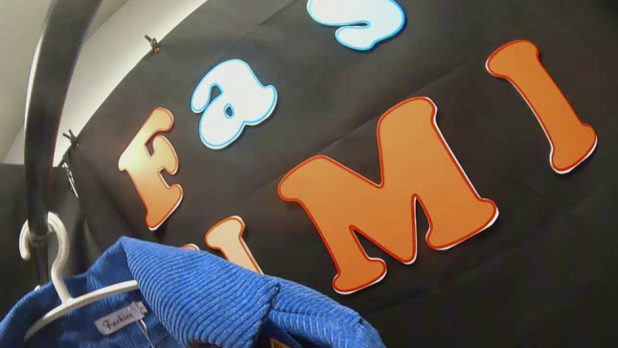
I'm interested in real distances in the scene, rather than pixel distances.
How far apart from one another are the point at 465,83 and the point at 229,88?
0.547 metres

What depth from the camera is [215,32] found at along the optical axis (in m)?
0.789

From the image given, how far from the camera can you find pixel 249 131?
0.688m

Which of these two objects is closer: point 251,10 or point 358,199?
point 358,199

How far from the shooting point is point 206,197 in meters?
0.704

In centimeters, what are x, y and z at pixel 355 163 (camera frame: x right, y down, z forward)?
(9.1, -2.4, 58.7)

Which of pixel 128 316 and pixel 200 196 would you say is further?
pixel 200 196

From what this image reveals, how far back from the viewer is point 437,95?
0.545 m

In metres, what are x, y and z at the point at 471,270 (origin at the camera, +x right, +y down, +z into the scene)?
(0.320, 0.189, 0.498)

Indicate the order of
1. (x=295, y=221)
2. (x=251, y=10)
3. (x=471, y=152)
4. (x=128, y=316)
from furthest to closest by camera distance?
1. (x=251, y=10)
2. (x=295, y=221)
3. (x=471, y=152)
4. (x=128, y=316)

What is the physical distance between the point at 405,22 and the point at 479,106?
0.848 feet

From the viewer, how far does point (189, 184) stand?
727 mm

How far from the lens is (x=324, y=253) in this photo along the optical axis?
586mm

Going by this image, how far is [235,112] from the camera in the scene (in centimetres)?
71.3

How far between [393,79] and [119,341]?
0.634 m

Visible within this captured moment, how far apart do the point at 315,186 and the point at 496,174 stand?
0.359m

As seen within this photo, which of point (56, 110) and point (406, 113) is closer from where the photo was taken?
point (56, 110)

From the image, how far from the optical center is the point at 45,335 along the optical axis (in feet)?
0.471

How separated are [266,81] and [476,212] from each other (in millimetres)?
546

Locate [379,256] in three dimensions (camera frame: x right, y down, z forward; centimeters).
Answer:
(13.9, 17.0, 55.2)

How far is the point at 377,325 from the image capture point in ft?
1.814

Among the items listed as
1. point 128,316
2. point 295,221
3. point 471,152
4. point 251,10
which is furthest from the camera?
point 251,10

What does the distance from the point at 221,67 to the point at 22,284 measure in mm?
988
